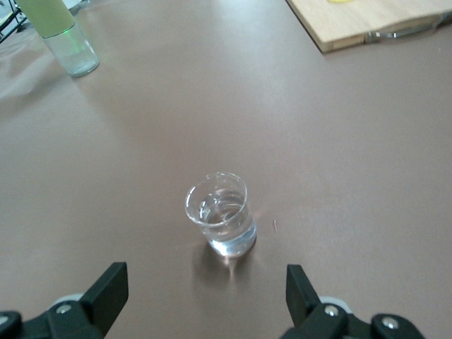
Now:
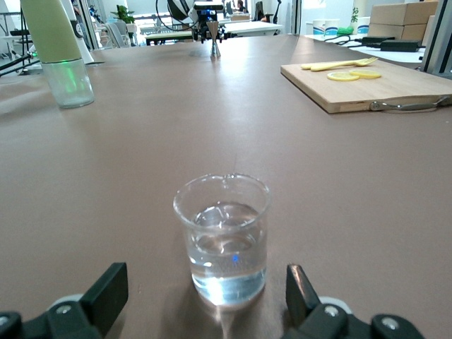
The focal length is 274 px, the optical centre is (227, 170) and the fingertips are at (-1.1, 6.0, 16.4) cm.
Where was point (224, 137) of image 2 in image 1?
[225, 97]
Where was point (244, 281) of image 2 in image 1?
[241, 239]
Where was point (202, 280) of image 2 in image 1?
[213, 243]
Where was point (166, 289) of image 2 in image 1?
[190, 248]
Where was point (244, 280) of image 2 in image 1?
[240, 238]
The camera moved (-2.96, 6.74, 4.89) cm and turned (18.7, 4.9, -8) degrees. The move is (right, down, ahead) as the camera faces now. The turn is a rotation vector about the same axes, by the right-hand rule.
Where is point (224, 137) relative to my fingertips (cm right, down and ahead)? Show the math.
In image 1: (225, 97)
Lens distortion: small
Without the rotation = (225, 97) rotated by (-18.7, -4.9, 8) degrees = (206, 187)
Disparity in y = 187 − 137 = 50 px
Pixels from centre = 187 − 170 = 17 px
Depth = (focal length × move down − pixels from centre × move ahead) / disparity = (274 × 6.74 − 17 × 4.89) / 50 = (1846.76 − 83.13) / 50 = 1763.63 / 50 = 35.3 cm
Right of the camera = (x − centre x) × depth / focal length = (224 − 227) × 35.3 / 274 = -0.4 cm
Down from the camera = (y − centre y) × depth / focal length = (137 − 170) × 35.3 / 274 = -4.3 cm
From the fingertips = (right, down, depth) − fingertips = (-0.4, -4.3, 35.3) − (-1.1, 6.0, 16.4) = (0.7, -10.3, 18.9) cm
If I closed now, would that point be between the fingertips? no
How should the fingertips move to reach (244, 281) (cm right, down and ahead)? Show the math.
In image 1: (241, 239)
Lens distortion: small
Without the rotation = (241, 239) rotated by (-18.7, -4.9, 8) degrees = (200, 346)
Disparity in y = 346 − 281 = 65 px
Pixels from centre = 346 − 170 = 176 px
Depth = (focal length × move down − pixels from centre × move ahead) / disparity = (274 × 6.74 − 176 × 4.89) / 65 = (1846.76 − 860.64) / 65 = 986.12 / 65 = 15.2 cm
Right of the camera = (x − centre x) × depth / focal length = (244 − 227) × 15.2 / 274 = 0.9 cm
Down from the camera = (y − centre y) × depth / focal length = (281 − 170) × 15.2 / 274 = 6.2 cm
From the fingertips = (right, down, depth) − fingertips = (0.9, 6.2, 15.2) − (-1.1, 6.0, 16.4) = (2.0, 0.2, -1.2) cm
If I closed now, would that point be between the fingertips? maybe
